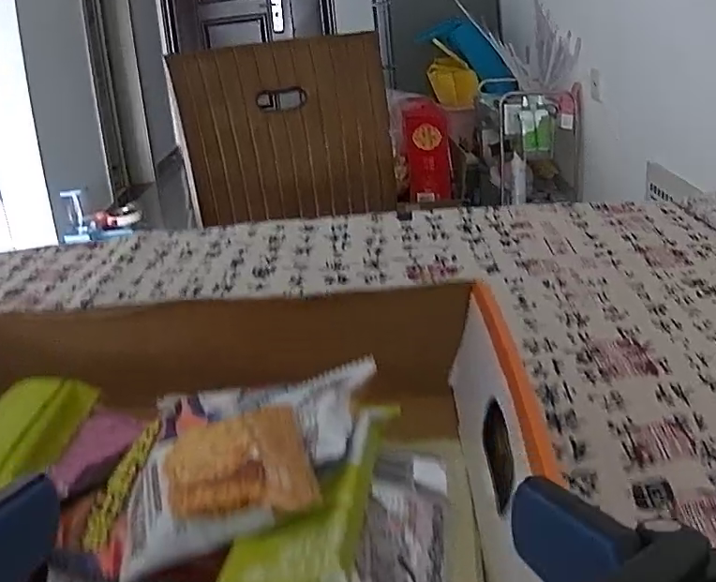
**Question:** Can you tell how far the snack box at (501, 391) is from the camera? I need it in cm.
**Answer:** Around 29.8 centimeters.

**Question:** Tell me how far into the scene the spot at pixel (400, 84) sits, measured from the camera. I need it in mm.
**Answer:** Somewhere near 3019 millimeters.

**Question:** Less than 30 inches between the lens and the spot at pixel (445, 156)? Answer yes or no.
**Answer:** No

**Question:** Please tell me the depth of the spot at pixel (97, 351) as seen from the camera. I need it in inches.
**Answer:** Roughly 15.4 inches from the viewpoint.

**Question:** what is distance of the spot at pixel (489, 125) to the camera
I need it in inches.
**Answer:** Estimated at 86.9 inches.

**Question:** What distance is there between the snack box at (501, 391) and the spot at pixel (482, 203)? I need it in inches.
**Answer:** Roughly 77.0 inches.

